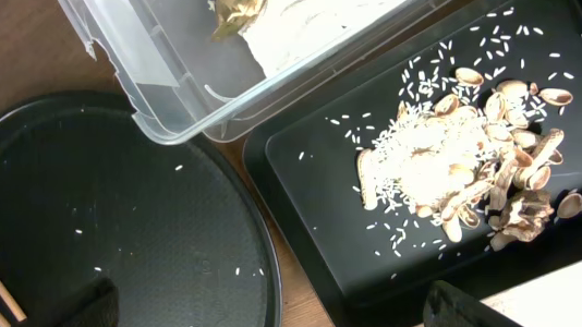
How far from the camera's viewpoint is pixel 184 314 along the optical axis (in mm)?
330

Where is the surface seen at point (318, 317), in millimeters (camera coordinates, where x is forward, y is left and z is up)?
(317, -25, -139)

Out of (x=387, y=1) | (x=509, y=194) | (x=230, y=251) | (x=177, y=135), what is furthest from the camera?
(x=230, y=251)

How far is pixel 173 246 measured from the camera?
322 millimetres

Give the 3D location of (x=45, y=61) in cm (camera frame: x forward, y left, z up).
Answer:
(32.3, 23.5, 9.8)

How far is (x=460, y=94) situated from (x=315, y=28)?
121 mm

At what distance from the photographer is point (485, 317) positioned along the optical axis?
7.3 cm

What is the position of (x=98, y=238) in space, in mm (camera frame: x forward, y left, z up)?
(332, 188, -73)

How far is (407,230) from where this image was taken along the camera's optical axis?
29.5cm

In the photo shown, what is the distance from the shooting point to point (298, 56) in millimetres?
268

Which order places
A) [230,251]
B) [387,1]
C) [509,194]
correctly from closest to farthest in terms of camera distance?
[387,1] < [509,194] < [230,251]

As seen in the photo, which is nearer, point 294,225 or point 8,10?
point 294,225

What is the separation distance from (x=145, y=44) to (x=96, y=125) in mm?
104

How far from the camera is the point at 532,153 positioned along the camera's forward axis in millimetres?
272

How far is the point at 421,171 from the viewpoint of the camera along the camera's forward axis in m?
0.283

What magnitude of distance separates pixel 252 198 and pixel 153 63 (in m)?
0.133

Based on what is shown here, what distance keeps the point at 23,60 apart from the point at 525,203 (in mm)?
450

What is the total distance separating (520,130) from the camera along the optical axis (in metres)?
0.273

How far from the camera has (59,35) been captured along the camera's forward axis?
31.8 cm

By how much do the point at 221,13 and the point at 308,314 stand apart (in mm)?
261

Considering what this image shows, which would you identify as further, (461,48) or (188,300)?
(188,300)

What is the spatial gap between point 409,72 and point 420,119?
0.122 feet

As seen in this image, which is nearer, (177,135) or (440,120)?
(177,135)
